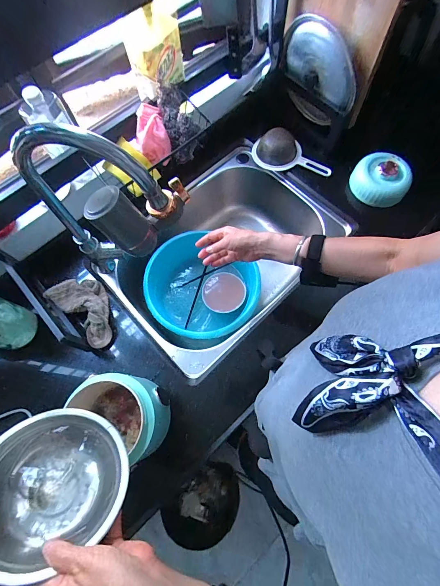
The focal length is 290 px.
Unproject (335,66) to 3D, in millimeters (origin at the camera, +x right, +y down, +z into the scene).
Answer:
(251, -491, 640)

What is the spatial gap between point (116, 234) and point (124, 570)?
1.298 ft

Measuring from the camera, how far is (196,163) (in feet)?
2.711

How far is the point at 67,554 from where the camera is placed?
276 mm

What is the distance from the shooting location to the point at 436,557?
145 millimetres

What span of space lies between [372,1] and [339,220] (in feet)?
1.327

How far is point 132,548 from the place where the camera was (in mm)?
298

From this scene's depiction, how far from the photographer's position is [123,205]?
0.422m

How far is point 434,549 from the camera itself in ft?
0.480

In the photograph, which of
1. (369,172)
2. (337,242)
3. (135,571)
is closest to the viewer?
(135,571)

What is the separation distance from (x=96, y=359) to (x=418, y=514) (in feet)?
2.039

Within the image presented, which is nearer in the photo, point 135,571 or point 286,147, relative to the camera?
point 135,571

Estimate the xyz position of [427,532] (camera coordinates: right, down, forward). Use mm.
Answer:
(112, 130, 151)

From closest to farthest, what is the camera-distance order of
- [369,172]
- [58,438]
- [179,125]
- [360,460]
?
1. [360,460]
2. [58,438]
3. [179,125]
4. [369,172]

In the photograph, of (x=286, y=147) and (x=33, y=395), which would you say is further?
(x=286, y=147)

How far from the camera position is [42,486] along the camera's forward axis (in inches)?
14.02

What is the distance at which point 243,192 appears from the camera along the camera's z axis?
90.2 centimetres

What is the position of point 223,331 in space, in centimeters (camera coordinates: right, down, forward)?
(1.0, 10.0, 73.5)

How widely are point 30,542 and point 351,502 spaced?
13.89 inches

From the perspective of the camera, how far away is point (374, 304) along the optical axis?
271 mm

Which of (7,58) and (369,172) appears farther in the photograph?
(369,172)

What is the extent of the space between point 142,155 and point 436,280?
0.557m

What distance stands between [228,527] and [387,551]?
3.645 ft
